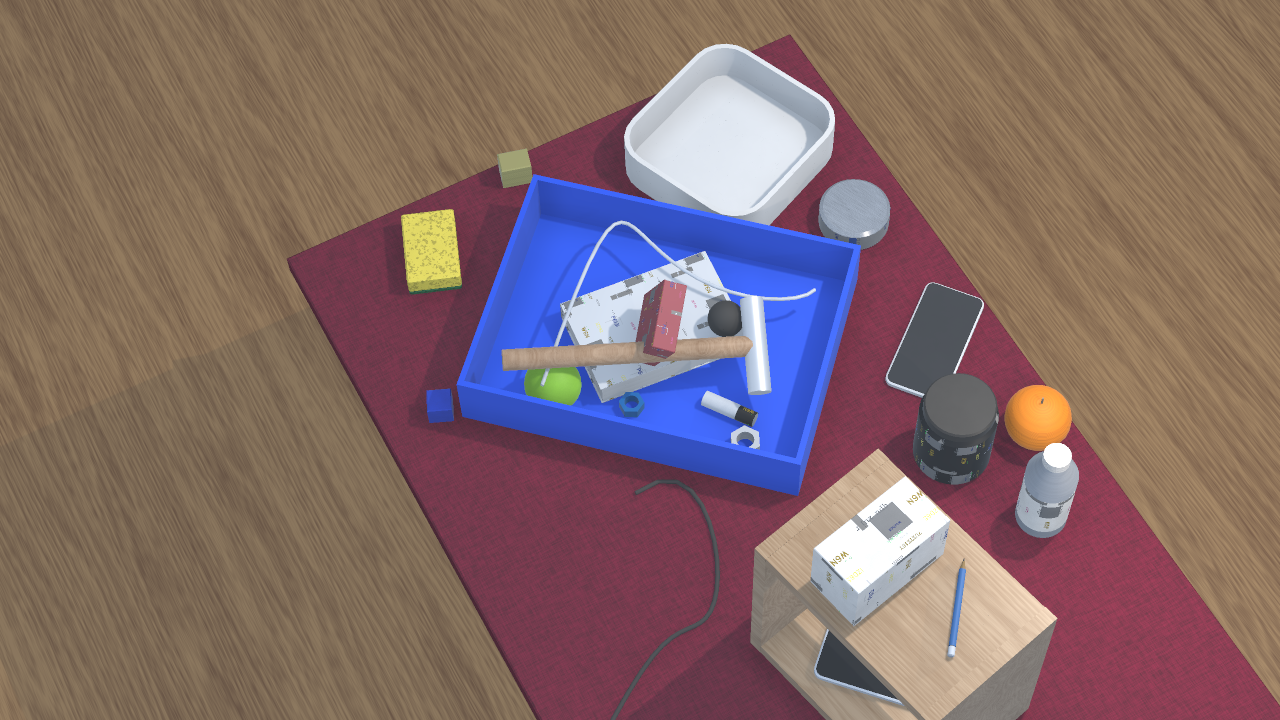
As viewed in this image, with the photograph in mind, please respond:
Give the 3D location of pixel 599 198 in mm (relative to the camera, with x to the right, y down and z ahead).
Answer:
(-48, -192, 2753)

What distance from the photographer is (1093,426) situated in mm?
3390

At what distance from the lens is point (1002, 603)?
7.508 ft

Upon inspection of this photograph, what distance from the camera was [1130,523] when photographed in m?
2.590

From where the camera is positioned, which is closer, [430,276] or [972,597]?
[972,597]

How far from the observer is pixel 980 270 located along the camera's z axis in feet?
11.589

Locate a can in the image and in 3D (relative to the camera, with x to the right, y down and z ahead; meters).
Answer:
(854, 213), at (0.257, -0.176, 2.769)

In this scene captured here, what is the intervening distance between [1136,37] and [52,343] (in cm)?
178.7

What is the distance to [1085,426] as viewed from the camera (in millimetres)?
3391

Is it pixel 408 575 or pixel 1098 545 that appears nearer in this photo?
pixel 1098 545

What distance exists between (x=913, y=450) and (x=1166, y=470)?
852 millimetres

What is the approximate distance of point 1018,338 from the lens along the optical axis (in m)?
3.469

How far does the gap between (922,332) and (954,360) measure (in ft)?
0.171

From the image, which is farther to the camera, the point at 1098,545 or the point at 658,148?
the point at 658,148

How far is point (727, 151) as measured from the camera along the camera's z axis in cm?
285.9

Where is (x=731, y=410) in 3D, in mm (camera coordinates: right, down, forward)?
(105, 58, 2653)

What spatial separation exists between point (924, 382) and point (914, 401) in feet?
0.083

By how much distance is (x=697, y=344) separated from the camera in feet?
8.628
